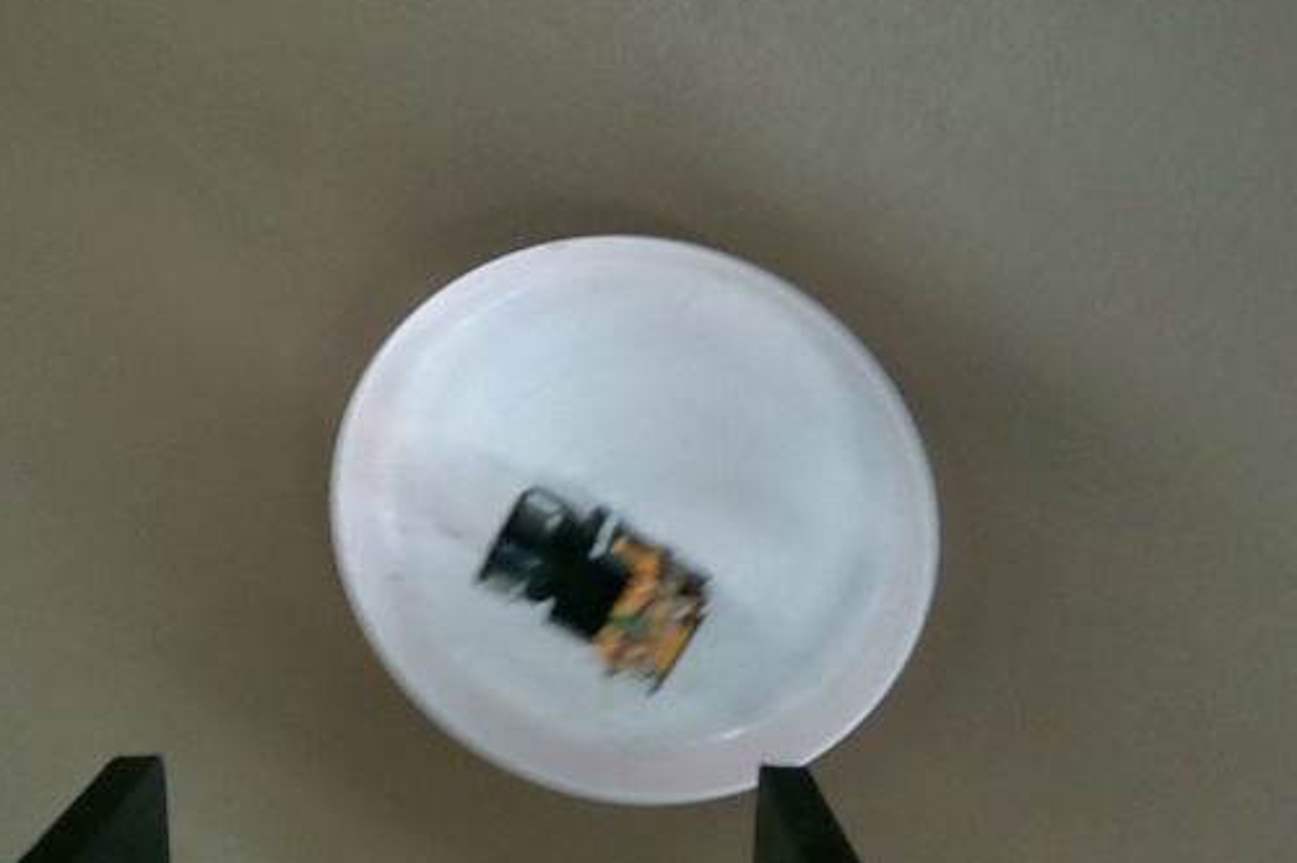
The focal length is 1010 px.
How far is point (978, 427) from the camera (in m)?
0.289
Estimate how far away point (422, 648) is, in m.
0.344
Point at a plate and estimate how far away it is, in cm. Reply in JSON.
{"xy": [643, 378], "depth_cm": 30.4}
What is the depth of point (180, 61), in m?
0.319
